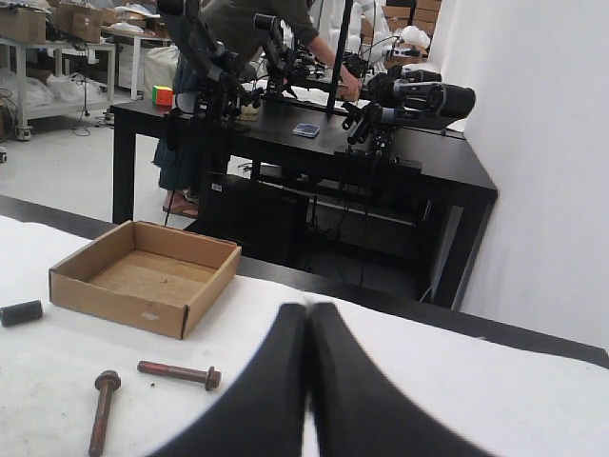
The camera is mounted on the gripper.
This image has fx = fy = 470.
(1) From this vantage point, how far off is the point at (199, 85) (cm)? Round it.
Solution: 141 cm.
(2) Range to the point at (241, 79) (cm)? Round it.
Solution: 154 cm.
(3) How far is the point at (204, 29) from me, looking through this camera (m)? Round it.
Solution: 1.26 m.
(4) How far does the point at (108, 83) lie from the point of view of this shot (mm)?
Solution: 3886 mm.
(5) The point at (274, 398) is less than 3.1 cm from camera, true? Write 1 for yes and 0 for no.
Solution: 0
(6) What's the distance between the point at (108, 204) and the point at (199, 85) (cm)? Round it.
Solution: 132 cm.
